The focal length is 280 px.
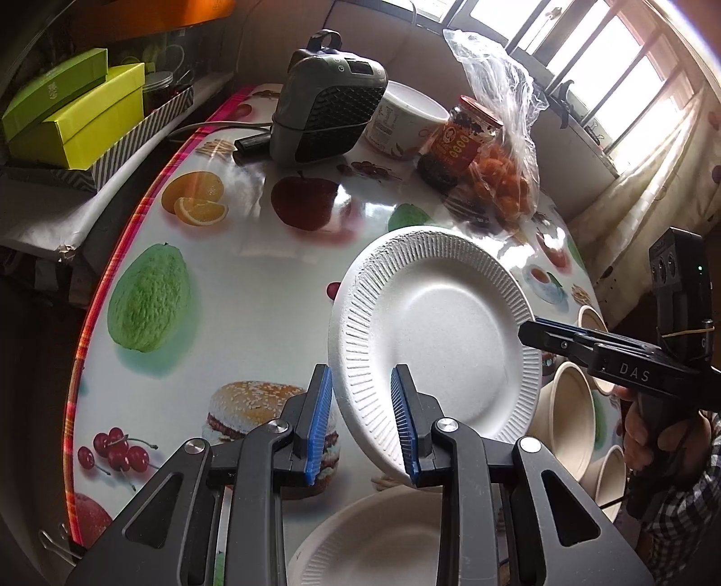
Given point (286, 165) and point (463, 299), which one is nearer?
point (463, 299)

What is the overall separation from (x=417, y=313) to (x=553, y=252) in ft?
1.41

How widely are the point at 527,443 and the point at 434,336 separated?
0.349 ft

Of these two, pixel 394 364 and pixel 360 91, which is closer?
pixel 394 364

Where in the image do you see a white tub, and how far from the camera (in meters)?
(400,121), 0.302 meters

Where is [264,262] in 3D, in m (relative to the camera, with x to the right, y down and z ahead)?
(-0.077, -0.033, 0.216)

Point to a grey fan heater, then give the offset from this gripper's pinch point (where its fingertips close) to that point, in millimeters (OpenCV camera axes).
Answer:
(325, 121), offset (-32, -208, 92)

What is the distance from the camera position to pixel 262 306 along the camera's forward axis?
0.20 metres

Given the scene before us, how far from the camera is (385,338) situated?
153 mm

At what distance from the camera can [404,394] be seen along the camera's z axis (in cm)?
9.6

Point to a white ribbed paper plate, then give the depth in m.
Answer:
(432, 333), 0.167 m

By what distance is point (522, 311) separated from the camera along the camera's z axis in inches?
7.50

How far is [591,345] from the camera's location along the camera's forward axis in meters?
0.13

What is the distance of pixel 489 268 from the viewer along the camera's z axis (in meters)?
0.19

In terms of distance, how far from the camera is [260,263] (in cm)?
21.5

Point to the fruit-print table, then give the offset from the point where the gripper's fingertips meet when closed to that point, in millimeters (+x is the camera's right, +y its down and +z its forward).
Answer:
(253,270), offset (-84, -61, 80)

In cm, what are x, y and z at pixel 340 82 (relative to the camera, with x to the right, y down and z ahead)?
(-1.5, -19.2, 18.5)

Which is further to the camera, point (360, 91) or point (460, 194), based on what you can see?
point (460, 194)

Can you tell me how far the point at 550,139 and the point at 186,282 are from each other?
76.0cm

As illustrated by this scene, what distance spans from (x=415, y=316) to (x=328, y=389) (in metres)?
0.08

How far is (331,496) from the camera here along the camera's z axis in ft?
0.51

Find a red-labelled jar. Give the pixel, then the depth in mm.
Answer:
(455, 149), 299 mm
